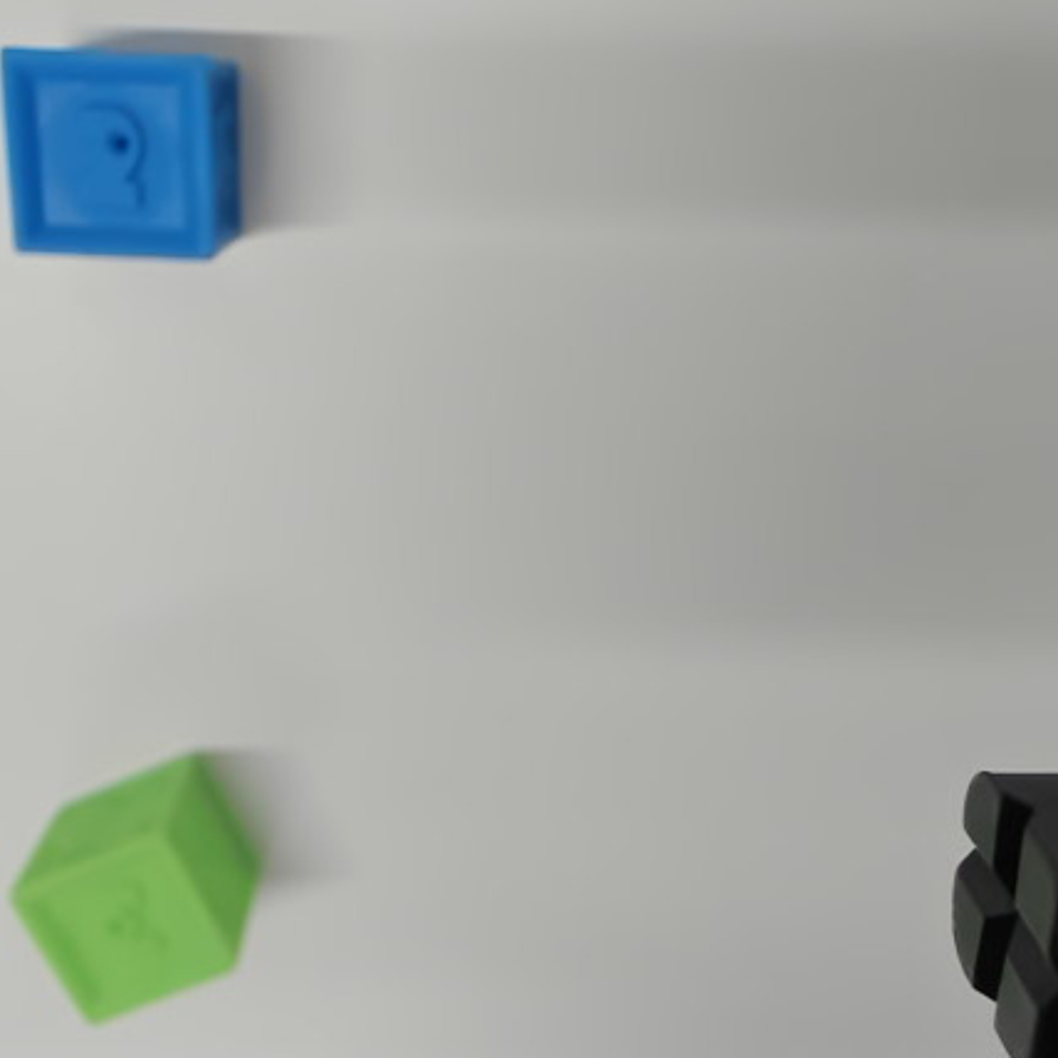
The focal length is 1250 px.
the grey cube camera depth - No grey cube in view.
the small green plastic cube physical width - 7.8 centimeters.
